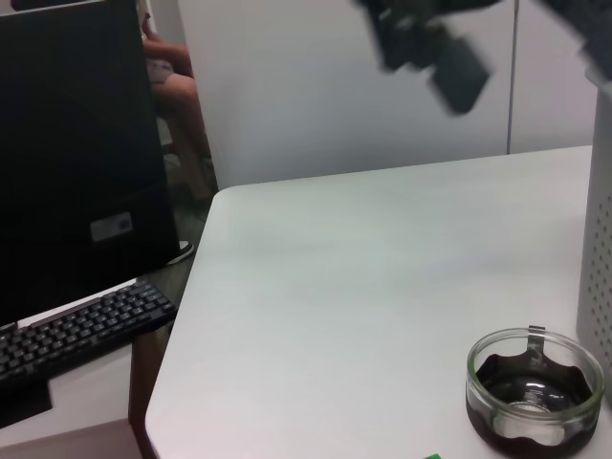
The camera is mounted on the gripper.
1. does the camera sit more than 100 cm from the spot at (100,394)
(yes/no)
No
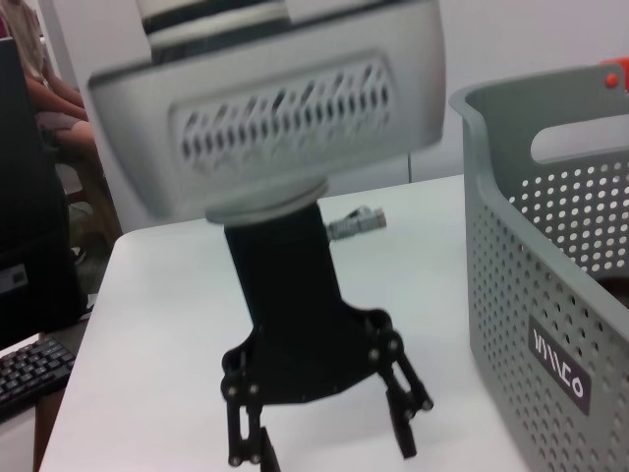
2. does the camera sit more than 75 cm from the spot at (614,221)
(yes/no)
No
